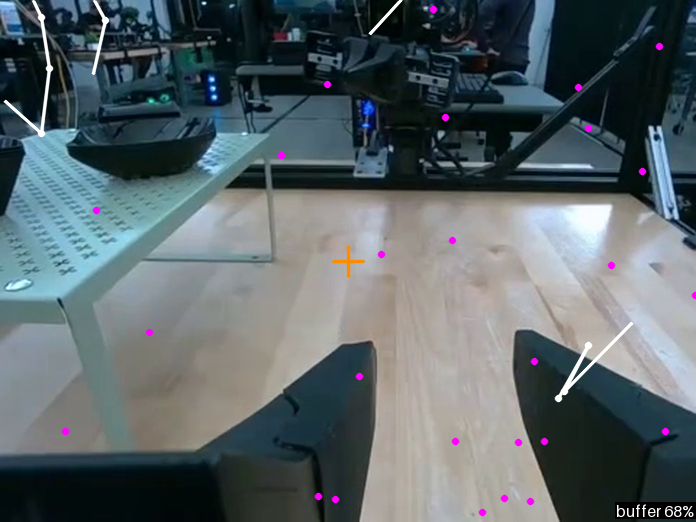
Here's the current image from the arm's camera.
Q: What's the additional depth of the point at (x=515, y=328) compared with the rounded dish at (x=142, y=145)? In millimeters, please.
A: 80 mm
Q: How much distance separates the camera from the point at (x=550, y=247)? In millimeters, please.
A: 533 mm
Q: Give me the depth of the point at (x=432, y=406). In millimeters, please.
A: 312 mm
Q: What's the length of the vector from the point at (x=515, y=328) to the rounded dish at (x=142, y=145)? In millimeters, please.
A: 312 mm
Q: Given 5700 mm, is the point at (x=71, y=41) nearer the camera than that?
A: yes
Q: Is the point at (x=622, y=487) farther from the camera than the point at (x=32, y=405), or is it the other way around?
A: the point at (x=32, y=405)
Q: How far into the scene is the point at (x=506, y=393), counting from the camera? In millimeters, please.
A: 320 mm
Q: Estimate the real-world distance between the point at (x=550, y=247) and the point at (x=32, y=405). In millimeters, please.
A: 505 mm
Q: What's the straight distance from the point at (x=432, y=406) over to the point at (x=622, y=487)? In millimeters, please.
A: 263 mm
